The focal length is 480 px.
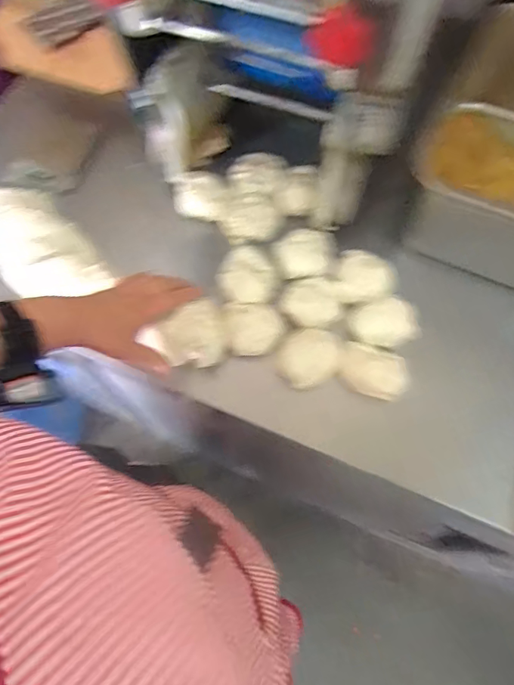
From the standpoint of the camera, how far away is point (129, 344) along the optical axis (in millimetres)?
521

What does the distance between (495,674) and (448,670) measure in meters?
0.10

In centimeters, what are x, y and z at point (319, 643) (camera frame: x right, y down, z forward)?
(15.8, 76.2, 120.2)

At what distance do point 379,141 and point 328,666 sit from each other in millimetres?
1230

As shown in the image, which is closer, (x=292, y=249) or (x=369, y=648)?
(x=292, y=249)

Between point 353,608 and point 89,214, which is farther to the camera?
point 353,608

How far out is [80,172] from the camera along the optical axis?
2.303 ft

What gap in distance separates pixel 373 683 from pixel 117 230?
119.4 cm

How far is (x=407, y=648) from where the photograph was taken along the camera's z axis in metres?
1.15

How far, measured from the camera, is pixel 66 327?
1.610ft

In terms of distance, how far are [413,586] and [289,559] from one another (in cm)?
31.2

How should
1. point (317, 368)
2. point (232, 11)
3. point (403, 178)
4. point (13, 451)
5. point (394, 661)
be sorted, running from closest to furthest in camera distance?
point (13, 451) → point (232, 11) → point (317, 368) → point (403, 178) → point (394, 661)

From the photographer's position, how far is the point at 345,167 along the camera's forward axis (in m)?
0.57

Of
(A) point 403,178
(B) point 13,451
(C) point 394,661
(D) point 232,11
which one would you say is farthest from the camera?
(C) point 394,661

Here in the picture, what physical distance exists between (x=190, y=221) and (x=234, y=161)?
0.351 feet

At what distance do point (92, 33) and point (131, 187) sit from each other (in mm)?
213

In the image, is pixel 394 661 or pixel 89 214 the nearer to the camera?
pixel 89 214

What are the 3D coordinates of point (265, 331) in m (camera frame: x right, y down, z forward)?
(0.011, -0.013, 0.585)

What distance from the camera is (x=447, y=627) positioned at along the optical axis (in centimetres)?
113.5

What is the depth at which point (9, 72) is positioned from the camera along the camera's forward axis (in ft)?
2.43

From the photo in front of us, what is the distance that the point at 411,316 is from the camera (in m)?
0.58

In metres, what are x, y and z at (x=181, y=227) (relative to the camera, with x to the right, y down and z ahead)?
(-0.110, -0.167, 0.687)

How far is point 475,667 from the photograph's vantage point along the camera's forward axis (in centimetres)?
109.2
